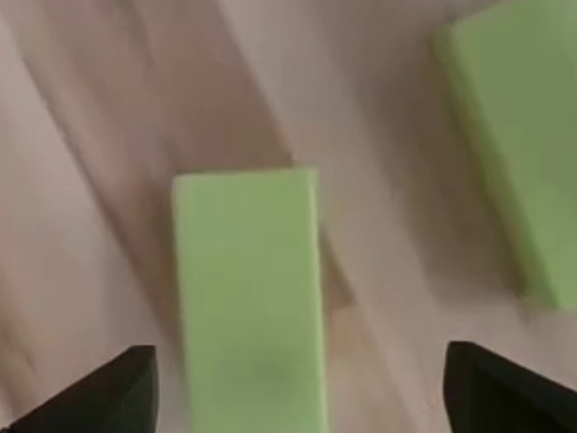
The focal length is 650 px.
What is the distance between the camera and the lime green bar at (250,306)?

13.8 cm.

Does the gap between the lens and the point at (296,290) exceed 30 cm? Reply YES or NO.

NO.

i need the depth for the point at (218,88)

15.0 cm.

